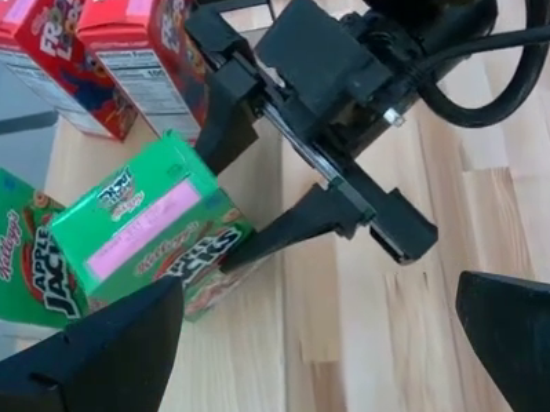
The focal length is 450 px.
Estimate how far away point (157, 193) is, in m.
0.20
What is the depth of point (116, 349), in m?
0.07
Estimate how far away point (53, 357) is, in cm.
6.6
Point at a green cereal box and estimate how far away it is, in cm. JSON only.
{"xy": [155, 226], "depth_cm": 19.0}
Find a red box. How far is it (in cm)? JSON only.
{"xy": [26, 13], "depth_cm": 26.6}
